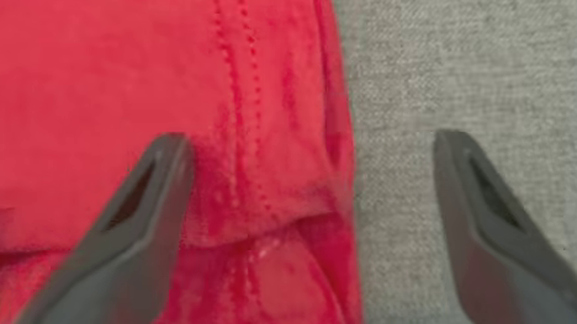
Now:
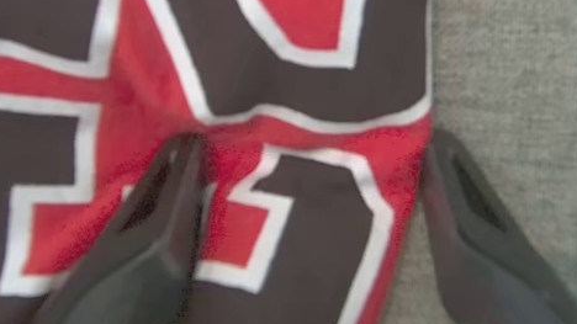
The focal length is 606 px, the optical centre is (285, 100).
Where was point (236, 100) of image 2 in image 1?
moved
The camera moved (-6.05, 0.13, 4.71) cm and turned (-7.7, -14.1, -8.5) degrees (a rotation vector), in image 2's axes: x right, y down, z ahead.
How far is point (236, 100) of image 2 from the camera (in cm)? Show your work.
In image 1: it moved, so can't triangulate
Depth by eye ≈ 9.1 cm
